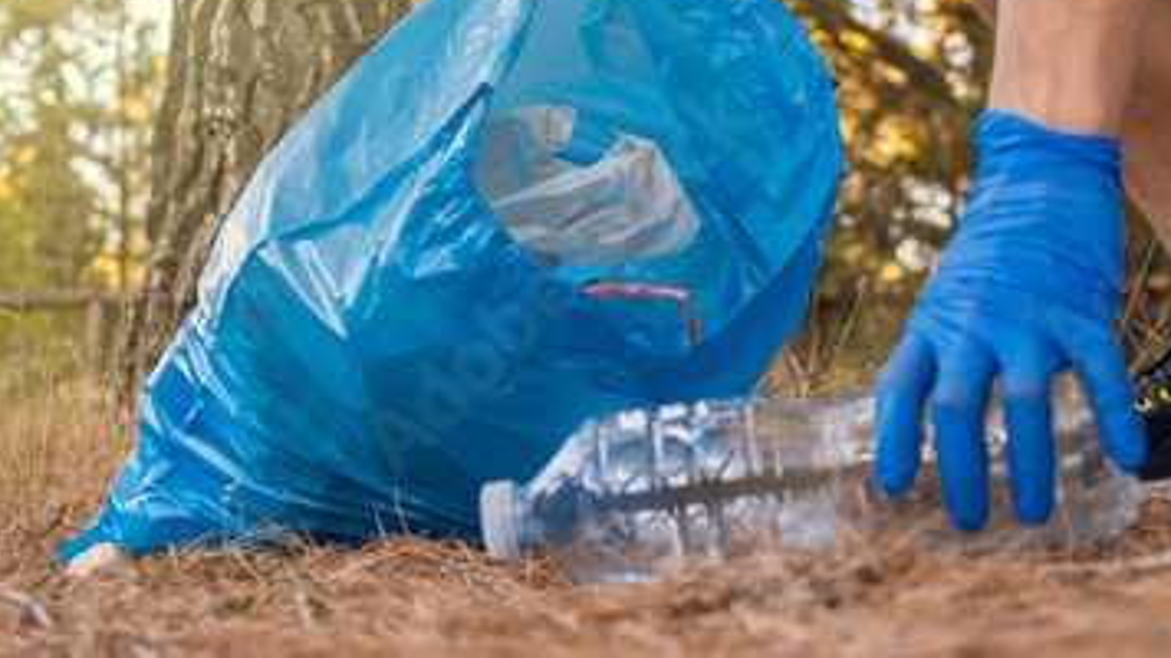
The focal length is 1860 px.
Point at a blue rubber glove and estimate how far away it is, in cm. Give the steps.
Location: (1014, 320)
Endpoints: (958, 524), (1067, 133)
Span in the image = √((1067 - 958)² + (524 - 133)²) = 406 px
Physical span ≈ 17.7 cm
Depth = focal length · physical span / span in the image = 1860 · 17.7 / 406 = 81.1 cm
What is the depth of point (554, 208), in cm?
105.6
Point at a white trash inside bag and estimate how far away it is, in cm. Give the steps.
Location: (580, 195)
Endpoints: (481, 152), (695, 235)
Span in the image = √((695 - 481)² + (235 - 152)²) = 230 px
Physical span ≈ 13.1 cm
Depth = focal length · physical span / span in the image = 1860 · 13.1 / 230 = 105.9 cm
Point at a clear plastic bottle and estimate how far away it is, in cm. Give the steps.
Location: (771, 485)
Endpoints: (481, 498), (1133, 478)
Span in the image = √((1133 - 481)² + (498 - 478)²) = 652 px
Physical span ≈ 31.4 cm
Depth = focal length · physical span / span in the image = 1860 · 31.4 / 652 = 89.6 cm
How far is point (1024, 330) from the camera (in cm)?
79.9
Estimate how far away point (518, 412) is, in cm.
94.3
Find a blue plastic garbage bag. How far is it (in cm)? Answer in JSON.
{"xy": [439, 294], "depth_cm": 89.4}
